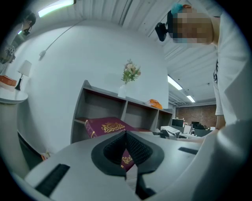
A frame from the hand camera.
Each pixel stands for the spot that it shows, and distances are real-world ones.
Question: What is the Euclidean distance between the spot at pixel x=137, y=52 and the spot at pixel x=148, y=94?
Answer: 62.8 cm

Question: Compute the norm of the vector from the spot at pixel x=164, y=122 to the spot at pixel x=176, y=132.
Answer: Around 57.5 cm, point to point.

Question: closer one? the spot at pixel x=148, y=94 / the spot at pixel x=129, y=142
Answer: The closer one is the spot at pixel x=129, y=142.

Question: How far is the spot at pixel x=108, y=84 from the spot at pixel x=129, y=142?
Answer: I'd say 51.6 cm.

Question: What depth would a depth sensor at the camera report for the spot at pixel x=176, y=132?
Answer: I'd estimate 17.6 cm.

